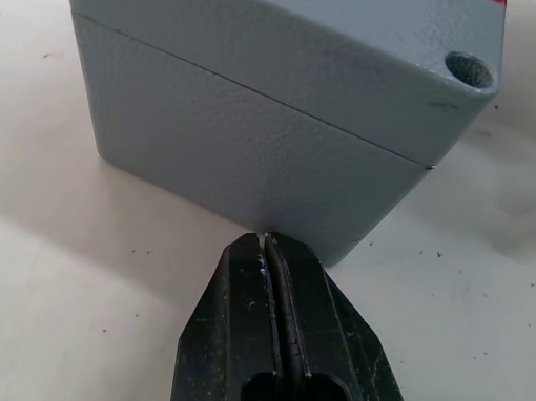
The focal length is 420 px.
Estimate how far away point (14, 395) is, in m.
0.077
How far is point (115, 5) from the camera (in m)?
0.064
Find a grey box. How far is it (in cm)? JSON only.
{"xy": [287, 93], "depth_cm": 6.4}
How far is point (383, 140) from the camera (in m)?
0.064
